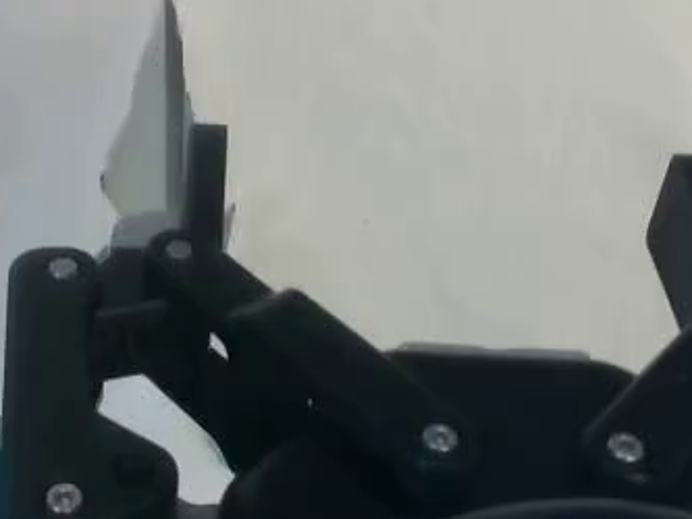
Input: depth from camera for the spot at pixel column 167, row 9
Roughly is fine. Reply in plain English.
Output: Estimated at 0.58 meters.
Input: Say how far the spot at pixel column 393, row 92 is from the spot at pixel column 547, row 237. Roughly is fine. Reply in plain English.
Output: I get 0.13 meters.
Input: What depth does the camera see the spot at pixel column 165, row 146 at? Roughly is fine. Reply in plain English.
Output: 0.63 meters or so.
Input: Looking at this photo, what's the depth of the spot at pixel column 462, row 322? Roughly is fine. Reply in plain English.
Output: It's roughly 0.71 meters from the lens.
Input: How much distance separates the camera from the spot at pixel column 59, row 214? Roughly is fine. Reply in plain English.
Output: Maybe 0.64 meters.
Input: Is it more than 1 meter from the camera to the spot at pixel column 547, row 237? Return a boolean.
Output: false
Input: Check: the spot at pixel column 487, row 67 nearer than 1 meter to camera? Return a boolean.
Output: true
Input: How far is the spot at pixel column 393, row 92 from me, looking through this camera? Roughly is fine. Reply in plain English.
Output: Maybe 0.62 meters.
